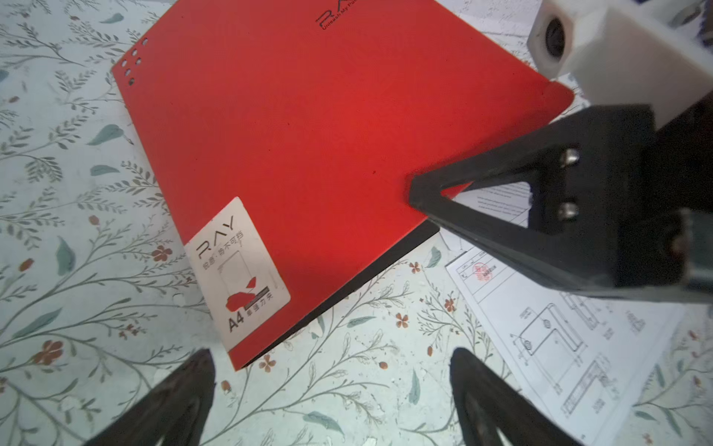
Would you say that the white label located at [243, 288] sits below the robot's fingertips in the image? No.
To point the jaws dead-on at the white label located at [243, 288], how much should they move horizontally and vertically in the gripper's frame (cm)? The in-plane displacement from the gripper axis to the white label located at [243, 288] amounts to 5.9 centimeters left and 2.4 centimeters down.
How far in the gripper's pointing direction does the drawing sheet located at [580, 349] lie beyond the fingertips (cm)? Around 12.4 centimeters forward.
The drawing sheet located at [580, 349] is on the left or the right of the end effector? Right, as far as I can tell.
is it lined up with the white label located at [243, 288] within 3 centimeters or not No
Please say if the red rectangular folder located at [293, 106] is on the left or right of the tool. It's left for the red rectangular folder located at [293, 106].
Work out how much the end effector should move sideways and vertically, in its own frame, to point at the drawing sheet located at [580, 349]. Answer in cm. The sideways and vertical offset from the gripper's axis to the drawing sheet located at [580, 349] is 27.6 centimeters right and 15.6 centimeters down.
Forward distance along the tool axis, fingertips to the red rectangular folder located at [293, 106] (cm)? Around 13.2 centimeters forward.
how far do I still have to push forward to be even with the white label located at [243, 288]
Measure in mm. Close to 69 millimeters.
